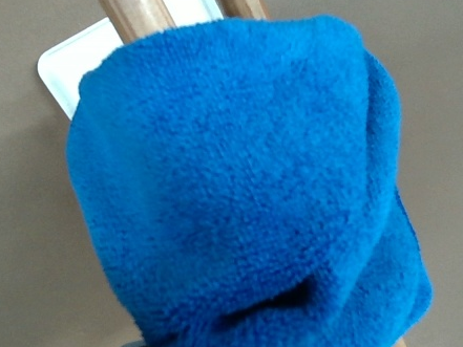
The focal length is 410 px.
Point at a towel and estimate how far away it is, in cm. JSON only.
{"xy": [253, 217], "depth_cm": 8.9}
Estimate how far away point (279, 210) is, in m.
0.090
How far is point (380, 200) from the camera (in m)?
0.099
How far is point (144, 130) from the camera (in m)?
0.097
